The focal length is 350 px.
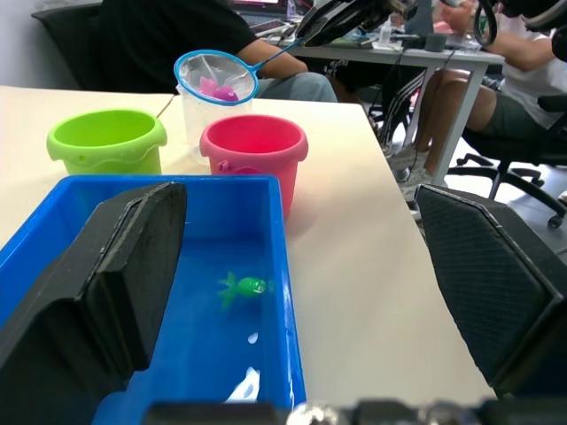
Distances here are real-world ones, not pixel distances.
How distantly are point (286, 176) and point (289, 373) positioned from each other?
0.210 meters

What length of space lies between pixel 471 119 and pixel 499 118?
0.089m

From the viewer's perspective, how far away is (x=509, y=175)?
147.4 centimetres

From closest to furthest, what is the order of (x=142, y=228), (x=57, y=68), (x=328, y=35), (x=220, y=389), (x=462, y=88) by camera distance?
1. (x=142, y=228)
2. (x=220, y=389)
3. (x=328, y=35)
4. (x=57, y=68)
5. (x=462, y=88)

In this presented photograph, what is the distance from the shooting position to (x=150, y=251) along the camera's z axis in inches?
2.71

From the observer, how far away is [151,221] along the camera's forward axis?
0.069 metres

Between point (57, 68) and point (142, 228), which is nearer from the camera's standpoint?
point (142, 228)

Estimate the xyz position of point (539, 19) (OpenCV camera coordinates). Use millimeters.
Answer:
(244, -186, 325)

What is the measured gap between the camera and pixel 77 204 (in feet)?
0.979

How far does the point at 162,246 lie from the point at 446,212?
0.219 ft

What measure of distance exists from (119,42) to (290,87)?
45.9 centimetres

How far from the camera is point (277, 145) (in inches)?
15.17

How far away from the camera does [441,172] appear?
1.368m

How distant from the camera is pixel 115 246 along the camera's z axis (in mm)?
61

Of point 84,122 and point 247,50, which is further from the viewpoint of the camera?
point 247,50

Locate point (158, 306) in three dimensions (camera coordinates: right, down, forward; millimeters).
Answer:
(-27, 20, 75)

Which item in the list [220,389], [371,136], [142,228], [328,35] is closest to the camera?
[142,228]

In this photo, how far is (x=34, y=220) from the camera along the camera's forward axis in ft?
0.810

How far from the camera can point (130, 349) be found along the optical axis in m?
0.065

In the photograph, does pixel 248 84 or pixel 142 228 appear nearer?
pixel 142 228

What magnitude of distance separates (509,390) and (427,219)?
0.140 feet

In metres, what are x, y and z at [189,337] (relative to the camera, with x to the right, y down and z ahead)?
(-0.065, 0.086, 0.239)

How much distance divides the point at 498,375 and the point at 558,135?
4.880ft
